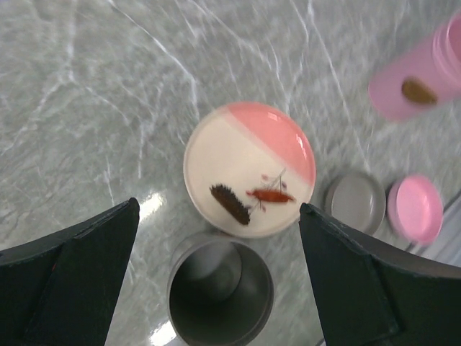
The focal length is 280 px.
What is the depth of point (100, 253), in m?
0.107
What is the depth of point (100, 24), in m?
0.440
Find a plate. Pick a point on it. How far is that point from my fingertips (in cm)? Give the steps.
Where the fingertips would meet: at (218, 208), depth ≈ 14.9 cm
Plate: at (247, 148), depth ≈ 44.4 cm
Ahead = object depth − fingertip depth = 44.4 − 14.9 = 29.5 cm
Right of the fingertips ≈ 3.4 cm
Down from the fingertips ≈ -6.0 cm
Distance = √(ahead² + right² + down²) = √(29.5² + 3.4² + (-6.0)²) = 30.3 cm
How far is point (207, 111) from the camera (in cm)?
45.0
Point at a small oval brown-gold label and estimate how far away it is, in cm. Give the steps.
Location: (415, 90)
Opposite edges: (403, 82), (435, 104)
Size in pixels = √((435 − 403)² + (104 − 82)²) = 39 px
True size ≈ 5.7 cm
Distance from the camera = focal length × true size ÷ size in pixels = 280 × 5.7 ÷ 39 = 40.9 cm
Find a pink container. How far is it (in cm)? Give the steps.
Location: (433, 63)
Opposite edges: (410, 51), (447, 100)
Size in pixels = √((447 − 410)² + (100 − 51)²) = 61 px
True size ≈ 9.1 cm
Distance from the camera = focal length × true size ÷ size in pixels = 280 × 9.1 ÷ 61 = 41.8 cm
